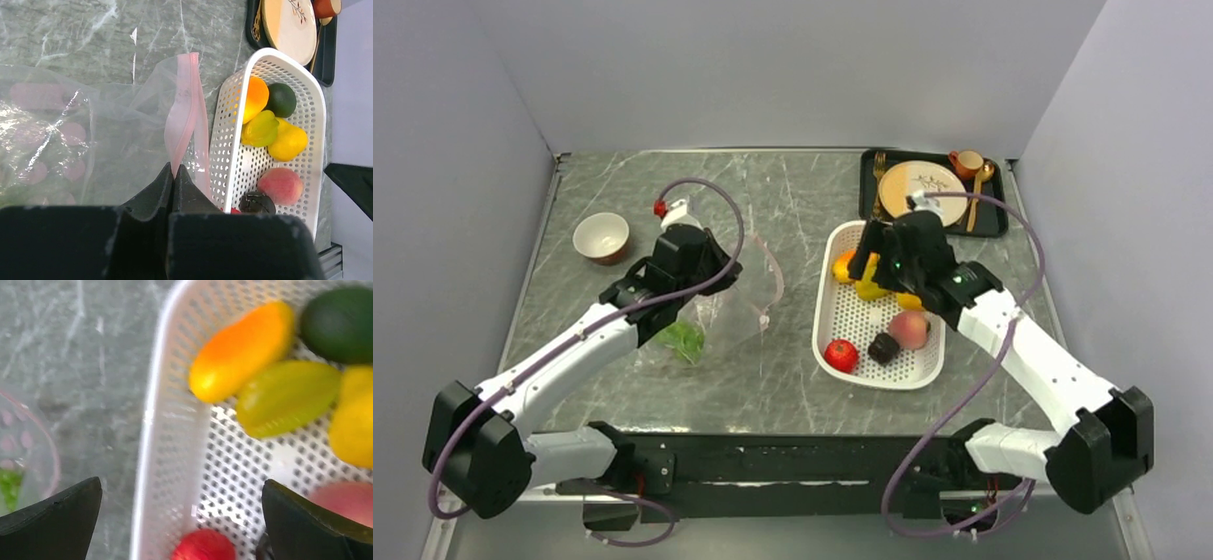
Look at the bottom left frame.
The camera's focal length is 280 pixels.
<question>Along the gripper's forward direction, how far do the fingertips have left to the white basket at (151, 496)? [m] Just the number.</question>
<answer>0.059</answer>
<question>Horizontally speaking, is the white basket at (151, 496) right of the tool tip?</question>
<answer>No</answer>
